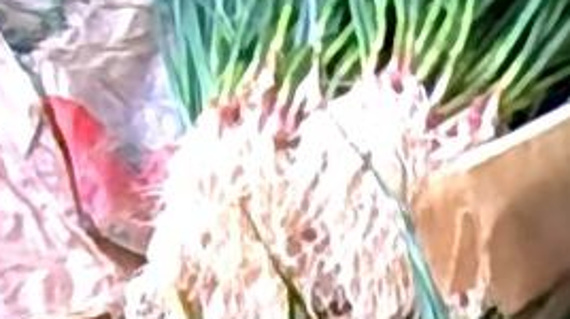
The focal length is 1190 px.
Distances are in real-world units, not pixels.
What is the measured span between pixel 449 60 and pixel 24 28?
521 millimetres

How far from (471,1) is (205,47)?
0.973ft

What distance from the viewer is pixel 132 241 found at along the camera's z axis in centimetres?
95.8

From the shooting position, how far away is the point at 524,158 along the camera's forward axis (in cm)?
72.3

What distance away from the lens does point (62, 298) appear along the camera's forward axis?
3.040 feet

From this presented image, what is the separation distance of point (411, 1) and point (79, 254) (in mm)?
323

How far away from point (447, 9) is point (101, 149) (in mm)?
327

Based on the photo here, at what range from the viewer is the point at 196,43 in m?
1.08

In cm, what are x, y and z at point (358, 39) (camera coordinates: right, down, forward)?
(5.5, -9.1, 89.7)

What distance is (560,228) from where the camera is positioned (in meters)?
0.76

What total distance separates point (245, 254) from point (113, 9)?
1.380 feet

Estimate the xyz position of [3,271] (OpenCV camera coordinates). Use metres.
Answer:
(-0.210, 0.083, 0.939)

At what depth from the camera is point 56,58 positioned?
107.2 centimetres

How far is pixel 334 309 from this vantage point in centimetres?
79.9

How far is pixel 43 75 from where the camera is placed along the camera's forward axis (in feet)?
3.44

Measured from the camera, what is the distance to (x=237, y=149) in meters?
0.83

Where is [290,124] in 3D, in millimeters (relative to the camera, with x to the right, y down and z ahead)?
(4, -25, 842)

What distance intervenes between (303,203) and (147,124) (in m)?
0.33
